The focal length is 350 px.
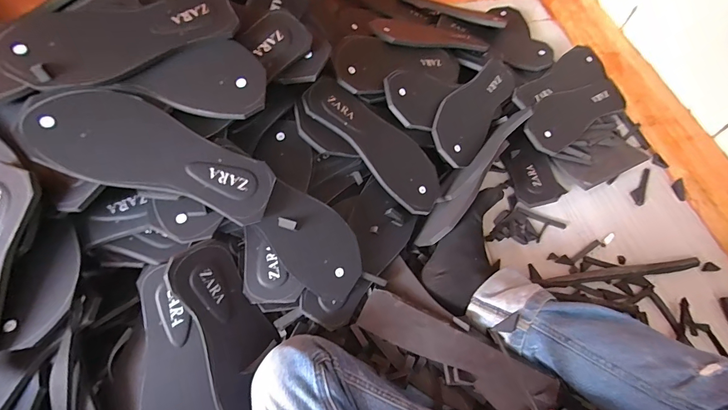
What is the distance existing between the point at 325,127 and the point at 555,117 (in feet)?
1.42

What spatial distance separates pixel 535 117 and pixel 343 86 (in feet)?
1.18

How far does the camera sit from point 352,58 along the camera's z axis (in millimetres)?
554

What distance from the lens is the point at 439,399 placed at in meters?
0.46

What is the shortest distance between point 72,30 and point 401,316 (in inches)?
20.60

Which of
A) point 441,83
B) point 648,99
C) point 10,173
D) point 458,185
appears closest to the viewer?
point 10,173

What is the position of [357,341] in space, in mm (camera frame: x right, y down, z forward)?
(-9, 186, 476)

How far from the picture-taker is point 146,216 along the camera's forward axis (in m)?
0.42

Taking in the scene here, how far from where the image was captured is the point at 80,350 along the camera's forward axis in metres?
0.43

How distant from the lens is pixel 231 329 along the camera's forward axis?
1.445 feet

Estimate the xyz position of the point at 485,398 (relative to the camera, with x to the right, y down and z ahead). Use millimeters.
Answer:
(148, 235, 426)

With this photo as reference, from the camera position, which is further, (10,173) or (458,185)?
(458,185)

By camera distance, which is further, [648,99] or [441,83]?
[648,99]

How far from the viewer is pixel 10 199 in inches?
14.10

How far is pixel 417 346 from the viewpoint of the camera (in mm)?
454

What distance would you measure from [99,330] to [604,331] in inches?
24.64

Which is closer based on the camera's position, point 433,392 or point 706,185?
point 433,392

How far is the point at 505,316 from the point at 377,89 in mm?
382

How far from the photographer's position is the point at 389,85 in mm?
562

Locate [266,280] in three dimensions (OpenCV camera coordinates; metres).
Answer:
(-0.127, 0.099, 0.458)

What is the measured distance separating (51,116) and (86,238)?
0.462ft

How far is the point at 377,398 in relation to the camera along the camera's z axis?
0.41m

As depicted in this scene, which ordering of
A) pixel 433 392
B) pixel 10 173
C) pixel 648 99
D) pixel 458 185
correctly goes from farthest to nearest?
pixel 648 99 > pixel 458 185 > pixel 433 392 > pixel 10 173
